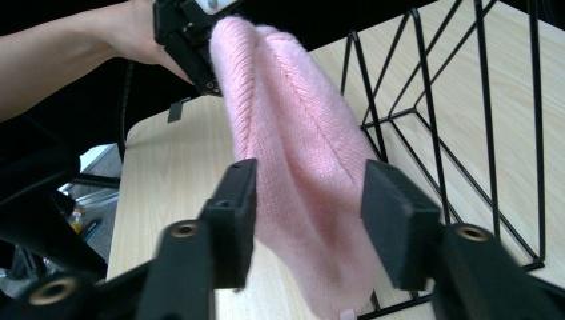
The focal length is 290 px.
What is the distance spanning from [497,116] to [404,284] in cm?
31.0

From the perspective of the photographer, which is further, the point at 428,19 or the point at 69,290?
the point at 428,19

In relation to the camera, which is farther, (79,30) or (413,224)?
(79,30)

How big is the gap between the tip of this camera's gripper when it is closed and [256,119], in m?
0.035

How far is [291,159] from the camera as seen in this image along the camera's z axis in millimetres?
139

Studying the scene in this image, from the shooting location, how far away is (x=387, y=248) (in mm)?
82

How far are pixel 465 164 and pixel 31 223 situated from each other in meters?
0.576

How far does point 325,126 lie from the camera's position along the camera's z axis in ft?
0.438

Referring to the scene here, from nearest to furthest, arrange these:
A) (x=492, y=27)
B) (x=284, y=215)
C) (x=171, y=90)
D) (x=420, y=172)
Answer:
1. (x=284, y=215)
2. (x=420, y=172)
3. (x=492, y=27)
4. (x=171, y=90)

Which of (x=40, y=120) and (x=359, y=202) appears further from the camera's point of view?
(x=40, y=120)

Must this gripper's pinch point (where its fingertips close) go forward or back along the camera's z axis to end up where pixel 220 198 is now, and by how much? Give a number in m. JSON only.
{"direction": "back", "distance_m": 0.037}

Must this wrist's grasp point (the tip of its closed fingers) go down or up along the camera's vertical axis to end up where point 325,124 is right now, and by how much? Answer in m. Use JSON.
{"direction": "up", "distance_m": 0.023}

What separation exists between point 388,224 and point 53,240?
56.8 centimetres

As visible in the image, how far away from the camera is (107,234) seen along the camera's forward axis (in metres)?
1.224

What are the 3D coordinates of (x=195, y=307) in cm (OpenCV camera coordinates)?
(-1.4, 2.4, 4.7)

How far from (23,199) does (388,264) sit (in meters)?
0.474

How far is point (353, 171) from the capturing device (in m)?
0.136

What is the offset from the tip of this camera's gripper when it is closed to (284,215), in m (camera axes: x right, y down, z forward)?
(-0.008, 0.019, 0.020)

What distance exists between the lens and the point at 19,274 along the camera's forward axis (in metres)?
1.160

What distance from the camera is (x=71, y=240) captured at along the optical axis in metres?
0.491

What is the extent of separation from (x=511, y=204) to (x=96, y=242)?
1.414 meters

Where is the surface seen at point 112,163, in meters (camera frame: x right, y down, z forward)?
(-0.864, 0.018, 1.470)

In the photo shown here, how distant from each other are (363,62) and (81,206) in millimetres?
1564

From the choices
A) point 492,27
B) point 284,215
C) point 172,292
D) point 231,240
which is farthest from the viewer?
point 492,27

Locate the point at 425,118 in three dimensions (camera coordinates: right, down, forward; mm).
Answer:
(163, -47, 327)

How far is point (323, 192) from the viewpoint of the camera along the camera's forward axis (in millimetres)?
139

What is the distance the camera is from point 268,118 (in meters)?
0.129
